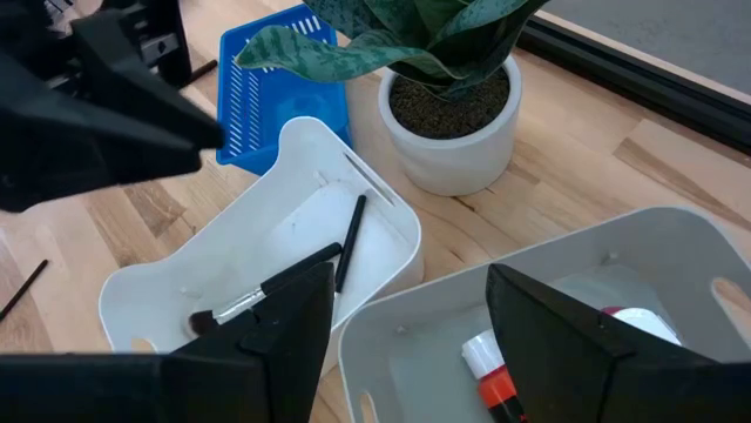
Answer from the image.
Q1. Along the approach axis only, how far from the fingertips to the grey tray at pixel x=657, y=254? Use a full sentence.
A1. In the pointing direction, the distance still to close between the jaws and the grey tray at pixel x=657, y=254 is 10.0 centimeters.

Q2. Side of the grey tray at pixel x=657, y=254 with respect to the end effector: left or right? Use a full sentence.
A2. In this image, the grey tray at pixel x=657, y=254 sits on the gripper's right.

